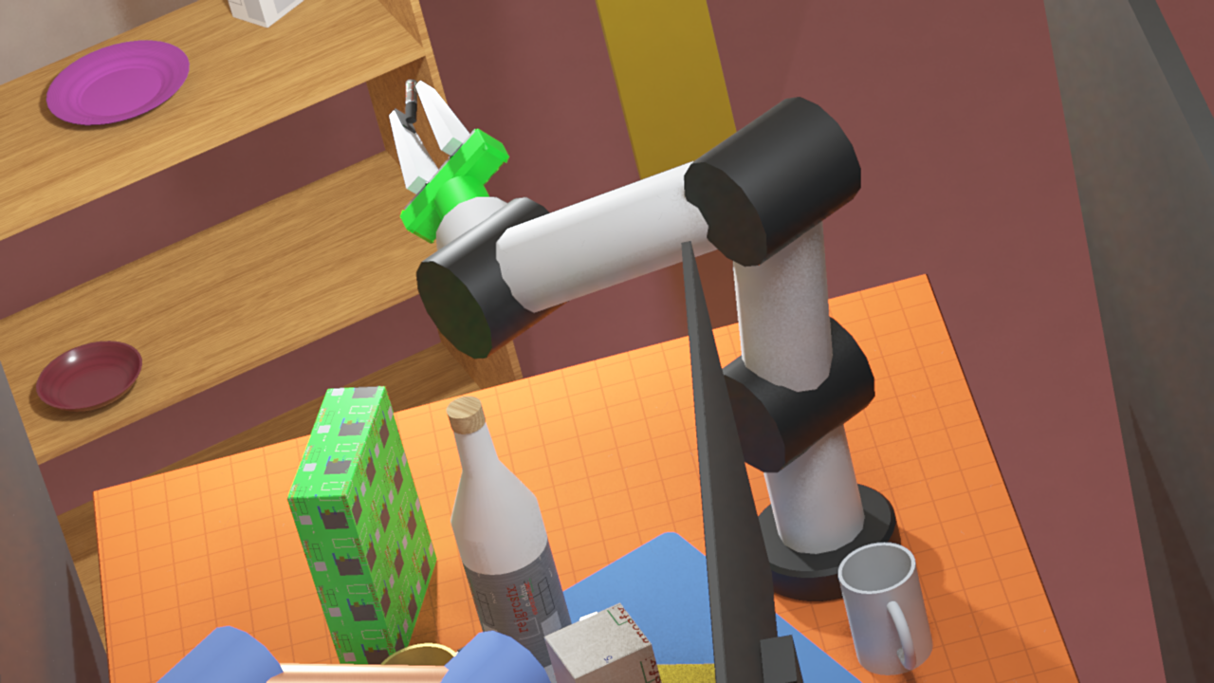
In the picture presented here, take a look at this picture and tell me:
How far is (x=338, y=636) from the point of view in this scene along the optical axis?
3.938 m

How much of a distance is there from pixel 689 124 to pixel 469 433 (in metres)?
1.950

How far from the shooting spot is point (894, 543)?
3.916m

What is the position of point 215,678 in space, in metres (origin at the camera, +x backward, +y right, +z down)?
(-3.497, -0.306, 0.263)

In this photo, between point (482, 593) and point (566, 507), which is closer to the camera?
point (482, 593)

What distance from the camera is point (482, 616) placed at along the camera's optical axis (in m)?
3.827

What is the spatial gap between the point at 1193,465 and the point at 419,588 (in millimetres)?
697

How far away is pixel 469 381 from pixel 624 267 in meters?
1.754

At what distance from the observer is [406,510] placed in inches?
157.00

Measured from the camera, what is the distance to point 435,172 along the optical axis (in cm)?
404.5

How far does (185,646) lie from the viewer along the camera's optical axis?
4.041 meters

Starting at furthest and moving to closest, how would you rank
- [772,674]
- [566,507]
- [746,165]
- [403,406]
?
[403,406] → [566,507] → [746,165] → [772,674]

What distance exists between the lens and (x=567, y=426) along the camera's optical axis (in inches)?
164.78

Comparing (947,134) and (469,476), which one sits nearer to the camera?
(469,476)

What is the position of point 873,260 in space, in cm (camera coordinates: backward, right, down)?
(-554.3, 33.1, -10.0)

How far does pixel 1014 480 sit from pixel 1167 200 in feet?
5.037

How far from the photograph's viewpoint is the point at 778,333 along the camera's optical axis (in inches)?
147.47
